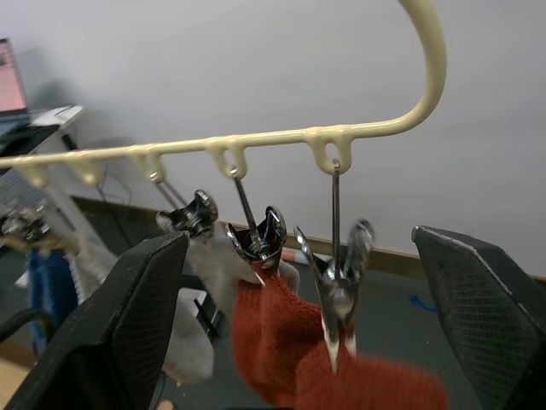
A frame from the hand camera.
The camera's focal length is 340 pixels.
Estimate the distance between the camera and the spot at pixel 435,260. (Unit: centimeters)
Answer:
9.3
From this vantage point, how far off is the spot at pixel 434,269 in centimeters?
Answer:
9.3
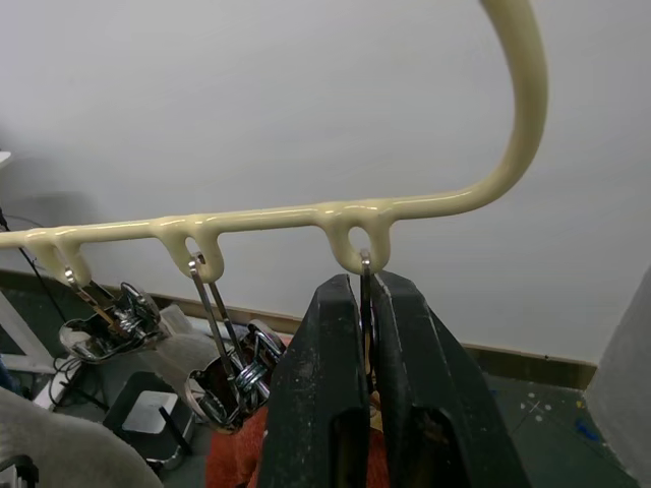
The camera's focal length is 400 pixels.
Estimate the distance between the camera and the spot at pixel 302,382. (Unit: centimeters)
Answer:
6.4
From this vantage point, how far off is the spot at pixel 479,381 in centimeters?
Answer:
6.4
